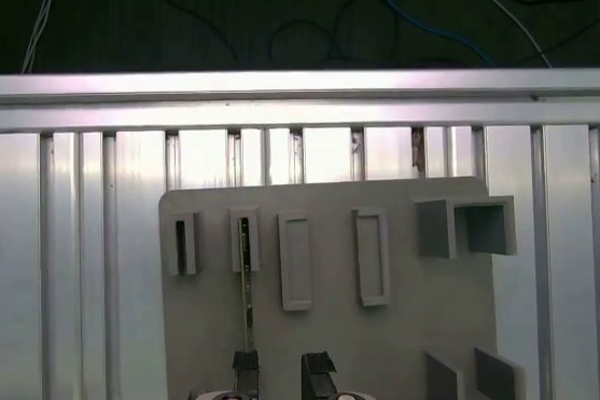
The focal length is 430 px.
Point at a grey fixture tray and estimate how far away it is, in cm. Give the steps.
Pixel: (368, 275)
Opposite edges: (165, 327), (494, 311)
Size in the image = √((494 − 165)² + (327 − 311)²) = 329 px
True size ≈ 20.7 cm
Depth = focal length × true size ÷ size in the image = 430 × 20.7 ÷ 329 = 27.1 cm
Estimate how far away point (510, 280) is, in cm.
27.4
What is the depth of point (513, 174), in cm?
27.7
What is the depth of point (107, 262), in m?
0.271
